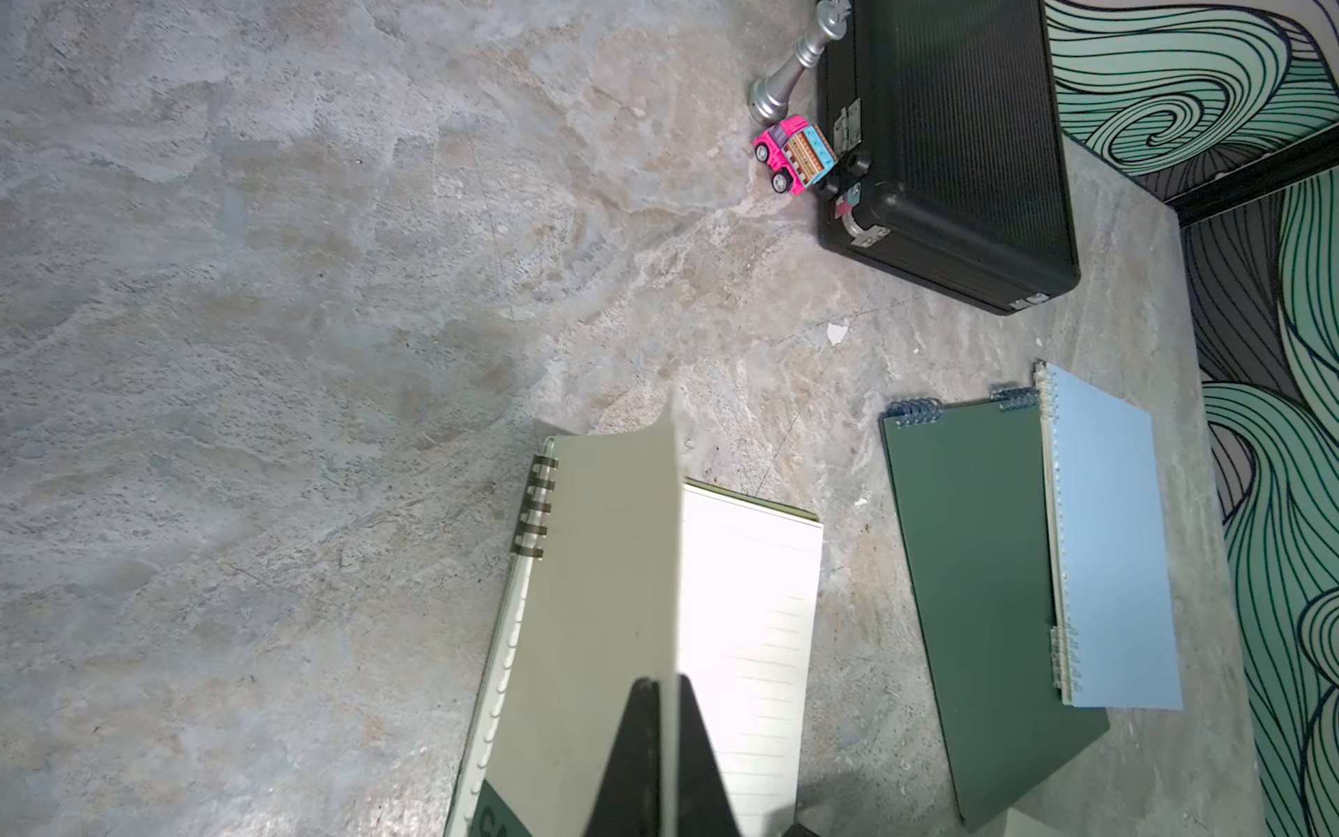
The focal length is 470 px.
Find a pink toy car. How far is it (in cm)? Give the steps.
Position in the image: (792, 149)
Opposite edges: (777, 124), (811, 185)
Apparent size = sqrt((811 - 777)^2 + (185 - 124)^2) = 70 px
Actual size ≈ 4.4 cm
Distance = focal length * actual size / apparent size = 470 * 4.4 / 70 = 29.5 cm
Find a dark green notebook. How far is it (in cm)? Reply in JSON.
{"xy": [964, 455], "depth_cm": 36.5}
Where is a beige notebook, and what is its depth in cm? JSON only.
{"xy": [727, 570], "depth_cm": 27.2}
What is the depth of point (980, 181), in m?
0.326
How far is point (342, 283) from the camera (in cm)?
21.9
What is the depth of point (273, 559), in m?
0.192
